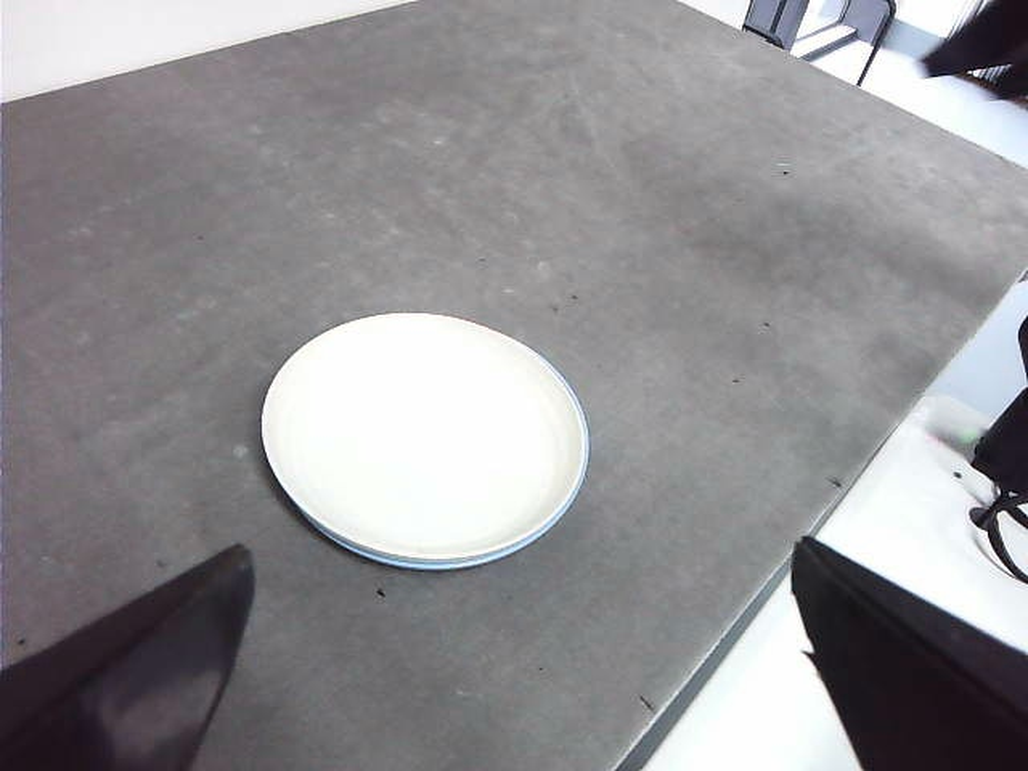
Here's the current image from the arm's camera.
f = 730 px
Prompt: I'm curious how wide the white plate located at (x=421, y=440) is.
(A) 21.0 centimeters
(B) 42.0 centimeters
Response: A

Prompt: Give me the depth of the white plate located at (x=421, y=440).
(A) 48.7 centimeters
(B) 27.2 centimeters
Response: A

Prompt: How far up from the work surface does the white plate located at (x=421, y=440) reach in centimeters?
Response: 1.6 centimeters

